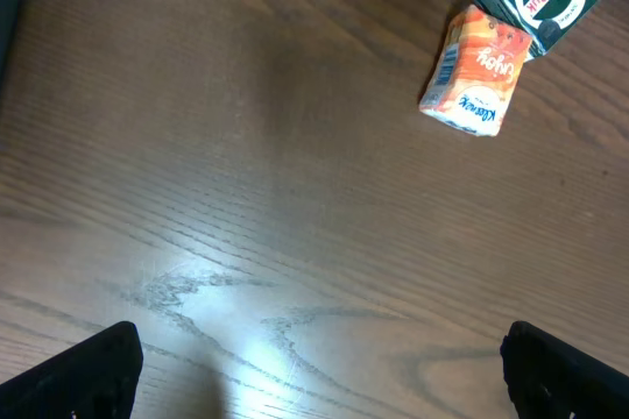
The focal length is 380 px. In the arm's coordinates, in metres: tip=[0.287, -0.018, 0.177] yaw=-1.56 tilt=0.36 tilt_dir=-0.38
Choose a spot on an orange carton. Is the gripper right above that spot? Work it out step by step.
Orange carton: pixel (467, 98)
Spot straight below the gripper: (279, 226)
Offset right in the image ≈ 0.124 m
Offset up in the image ≈ 0.091 m
Image right, in the arm's axes = (cos(yaw), sin(yaw)) = (cos(-1.56), sin(-1.56)) = (0.011, -1.000)
Image up, in the arm's axes = (-sin(yaw), cos(yaw)) = (1.000, 0.011)
Move = offset right * image right + offset up * image up = 0.124 * (0.011, -1.000) + 0.091 * (1.000, 0.011) = (0.092, -0.123) m
Target = tip + move = (0.287, -0.018) + (0.092, -0.123) = (0.379, -0.141) m
Distance to move = sqrt(0.092^2 + (-0.123)^2) = 0.154 m
Lined up (within 0.02 m)? 0.154 >= 0.02, so no
